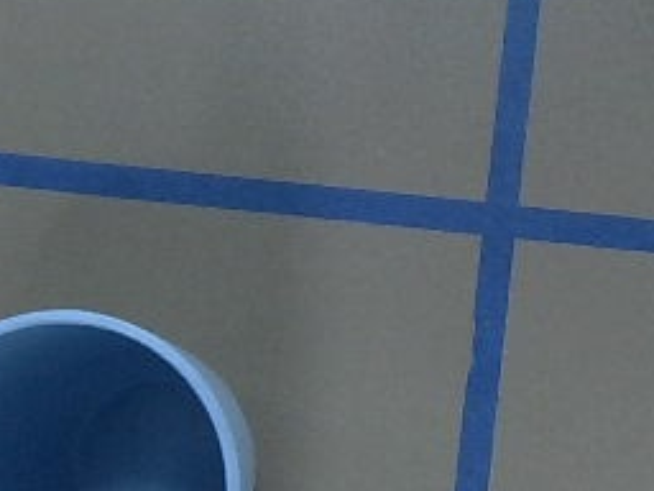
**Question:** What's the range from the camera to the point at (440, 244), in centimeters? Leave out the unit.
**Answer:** 35.8

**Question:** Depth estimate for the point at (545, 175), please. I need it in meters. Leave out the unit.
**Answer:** 0.357

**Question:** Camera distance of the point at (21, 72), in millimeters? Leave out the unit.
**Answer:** 368

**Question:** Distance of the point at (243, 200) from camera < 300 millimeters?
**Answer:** No

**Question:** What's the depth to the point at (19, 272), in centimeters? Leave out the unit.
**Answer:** 36.4

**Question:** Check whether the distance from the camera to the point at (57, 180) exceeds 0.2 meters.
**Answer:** Yes

